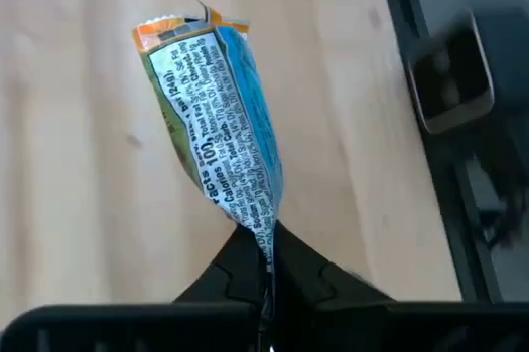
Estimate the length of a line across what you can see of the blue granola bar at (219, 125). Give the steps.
Physical size ≈ 6.3 cm
Edge pixels: (186, 17), (252, 232)
Apparent size = √((252 − 186)² + (232 − 17)²) = 225 px
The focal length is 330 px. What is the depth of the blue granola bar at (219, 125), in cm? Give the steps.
Distance from the camera = focal length × physical size ÷ apparent size = 330 × 6.3 ÷ 225 = 9.2 cm
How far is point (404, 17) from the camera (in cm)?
18.1
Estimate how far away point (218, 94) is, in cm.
9.2
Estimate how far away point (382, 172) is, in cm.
17.0
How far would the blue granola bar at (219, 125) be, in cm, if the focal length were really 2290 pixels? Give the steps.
Distance from the camera = focal length × physical size ÷ apparent size = 2290 × 6.3 ÷ 225 = 64.1 cm
